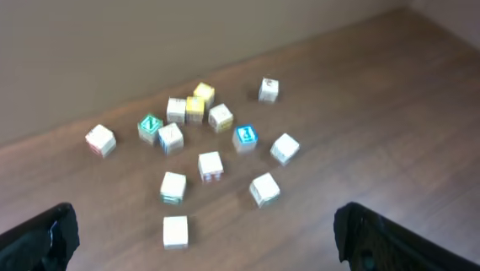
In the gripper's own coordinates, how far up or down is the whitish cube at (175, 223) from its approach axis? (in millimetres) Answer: 201 down
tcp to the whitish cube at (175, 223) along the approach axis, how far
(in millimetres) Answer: 186
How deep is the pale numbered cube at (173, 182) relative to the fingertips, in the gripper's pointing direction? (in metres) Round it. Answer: 0.23
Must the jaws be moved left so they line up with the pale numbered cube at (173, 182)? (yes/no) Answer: Yes
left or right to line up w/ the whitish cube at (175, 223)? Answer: left
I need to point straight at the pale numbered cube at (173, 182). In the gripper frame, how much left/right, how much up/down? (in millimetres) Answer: 51 to the left; 175 down
